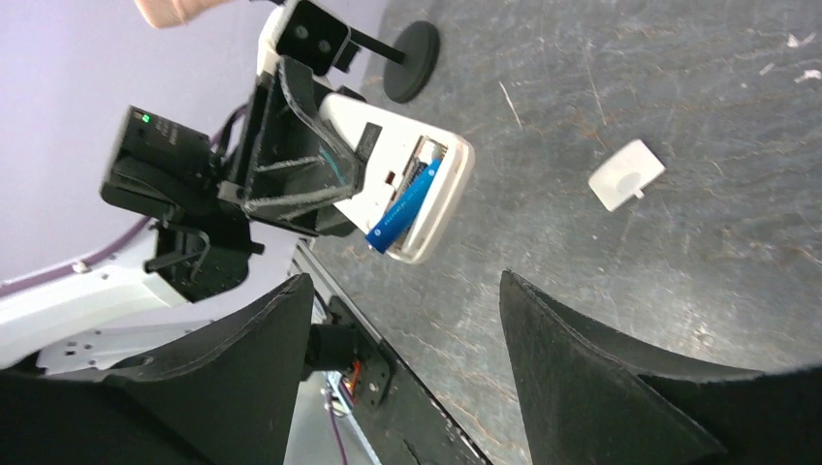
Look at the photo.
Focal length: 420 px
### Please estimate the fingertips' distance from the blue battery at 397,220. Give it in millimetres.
About 26 mm.

